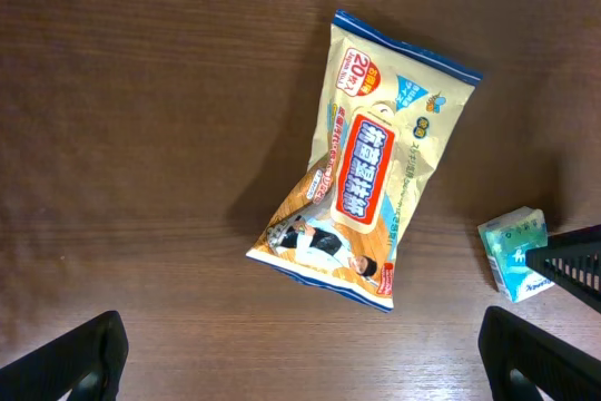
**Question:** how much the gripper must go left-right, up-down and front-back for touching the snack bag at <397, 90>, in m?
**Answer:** 0.077 to the right; 0.022 up; 0.243 forward

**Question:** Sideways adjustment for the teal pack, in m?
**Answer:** 0.187 to the right

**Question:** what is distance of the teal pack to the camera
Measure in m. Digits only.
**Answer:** 0.324

